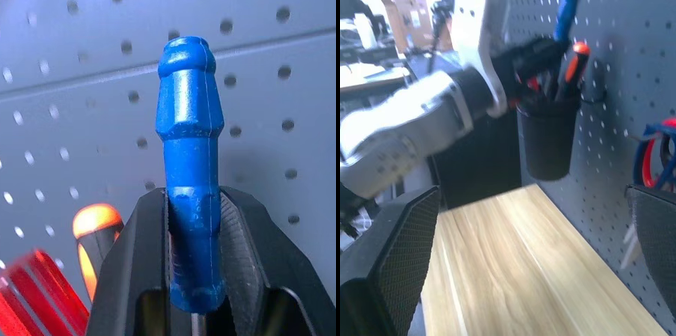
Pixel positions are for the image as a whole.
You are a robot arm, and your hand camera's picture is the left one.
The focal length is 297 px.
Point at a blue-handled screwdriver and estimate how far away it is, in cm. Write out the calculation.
Position in the image: (189, 159)
Endpoints: (189, 37), (191, 312)
Span in the image = sqrt((191 - 189)^2 + (312 - 37)^2) = 275 px
Physical span: about 8.5 cm
Distance from the camera = focal length * physical span / span in the image = 297 * 8.5 / 275 = 9.2 cm
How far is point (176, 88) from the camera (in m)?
0.091
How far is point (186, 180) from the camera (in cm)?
8.8
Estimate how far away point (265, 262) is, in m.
0.063
